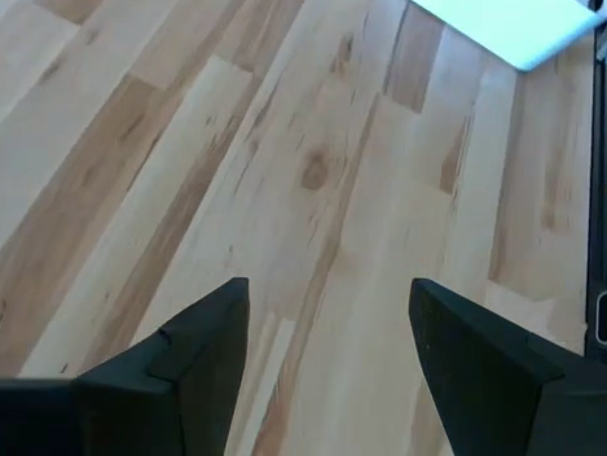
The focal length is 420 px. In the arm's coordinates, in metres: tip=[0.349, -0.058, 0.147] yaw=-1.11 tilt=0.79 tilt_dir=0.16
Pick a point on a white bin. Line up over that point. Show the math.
White bin: at (524, 22)
Spot straight below the gripper: (240, 358)
Error right in the picture: about 0.238 m
Error up in the picture: about 0.293 m
Picture right, in the arm's axes = (cos(yaw), sin(yaw)) = (cos(-1.11), sin(-1.11)) = (0.445, -0.896)
Picture up, in the arm's axes = (-sin(yaw), cos(yaw)) = (0.896, 0.445)
Move = error right * picture right + error up * picture up = 0.238 * (0.445, -0.896) + 0.293 * (0.896, 0.445) = (0.368, -0.083) m
Goal = tip + move = (0.349, -0.058) + (0.368, -0.083) = (0.717, -0.141) m
Distance to move = sqrt(0.368^2 + (-0.083)^2) = 0.377 m
Lined up to begin with (within 0.02 m)? 0.377 >= 0.02, so no
